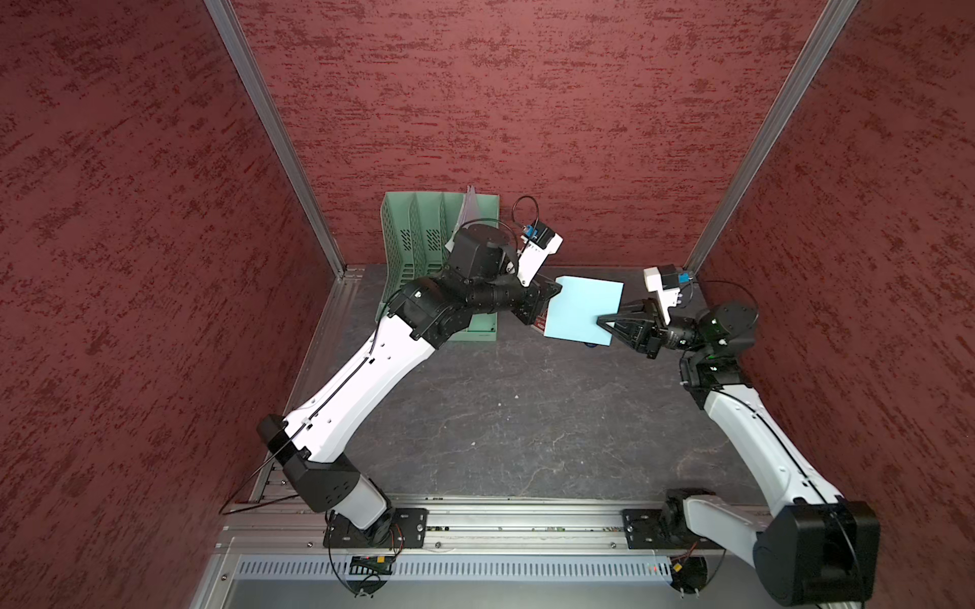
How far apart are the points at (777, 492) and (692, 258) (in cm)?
92.1
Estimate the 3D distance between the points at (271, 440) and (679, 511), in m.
0.67
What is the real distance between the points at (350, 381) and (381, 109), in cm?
71.7
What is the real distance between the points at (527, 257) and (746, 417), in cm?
37.7
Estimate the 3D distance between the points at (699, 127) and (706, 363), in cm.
64.2
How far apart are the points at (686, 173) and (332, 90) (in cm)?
91.5
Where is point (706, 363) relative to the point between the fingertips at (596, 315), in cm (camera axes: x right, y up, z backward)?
15.8, -7.3, 5.6
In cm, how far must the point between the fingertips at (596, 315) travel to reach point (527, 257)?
18.5
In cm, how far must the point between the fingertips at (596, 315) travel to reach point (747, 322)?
21.8
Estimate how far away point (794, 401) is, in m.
0.84
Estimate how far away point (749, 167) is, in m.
0.96
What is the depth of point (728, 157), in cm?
96.5
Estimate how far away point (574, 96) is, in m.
0.85
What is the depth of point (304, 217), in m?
1.06
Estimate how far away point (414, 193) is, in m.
1.04
